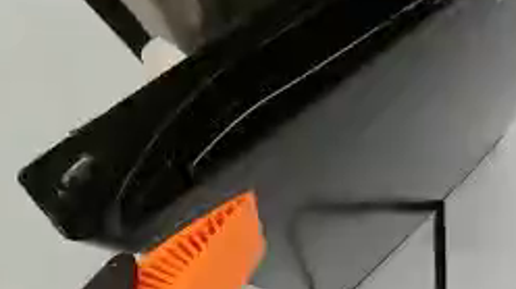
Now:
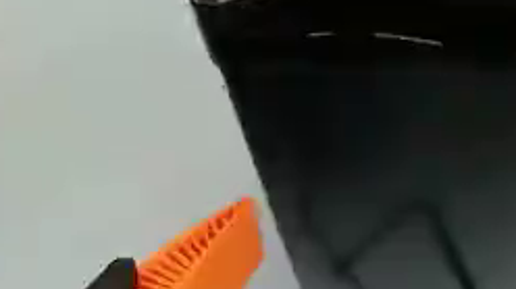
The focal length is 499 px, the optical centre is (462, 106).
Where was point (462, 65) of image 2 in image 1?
moved
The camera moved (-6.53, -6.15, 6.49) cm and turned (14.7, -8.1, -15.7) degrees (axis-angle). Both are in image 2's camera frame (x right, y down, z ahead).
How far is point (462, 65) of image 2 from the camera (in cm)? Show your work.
In image 1: it moved, so can't triangulate
Depth ~ 22.3 cm
